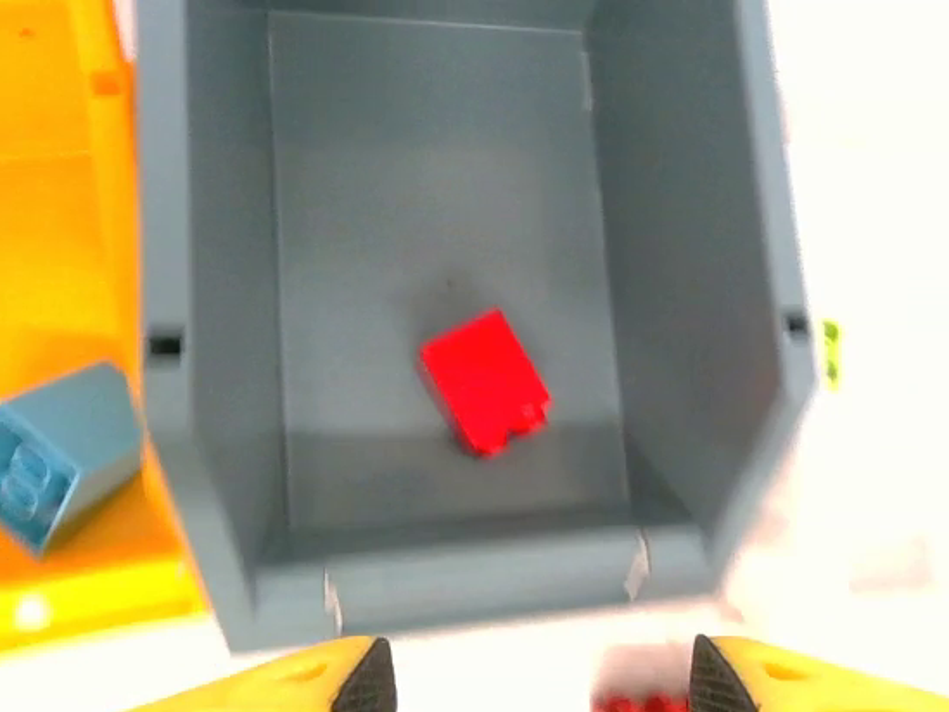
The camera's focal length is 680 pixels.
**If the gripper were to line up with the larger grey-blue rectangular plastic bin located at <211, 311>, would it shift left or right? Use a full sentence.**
Relative to the end effector, the larger grey-blue rectangular plastic bin located at <211, 311> falls on the left.

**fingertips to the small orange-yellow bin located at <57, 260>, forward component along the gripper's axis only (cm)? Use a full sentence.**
The approach-axis offset between the TCP and the small orange-yellow bin located at <57, 260> is 16.8 cm.

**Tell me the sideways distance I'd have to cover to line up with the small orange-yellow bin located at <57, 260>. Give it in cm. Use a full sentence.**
Compared with the fingertips, the small orange-yellow bin located at <57, 260> sits off to the side by 16.9 cm left.

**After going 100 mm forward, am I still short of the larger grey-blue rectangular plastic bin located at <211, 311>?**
Nope.

